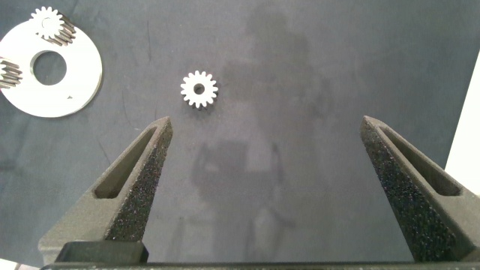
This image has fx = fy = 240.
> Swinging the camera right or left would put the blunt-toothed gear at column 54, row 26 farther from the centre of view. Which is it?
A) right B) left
A
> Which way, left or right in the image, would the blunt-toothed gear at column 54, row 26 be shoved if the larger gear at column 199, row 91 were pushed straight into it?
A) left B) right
A
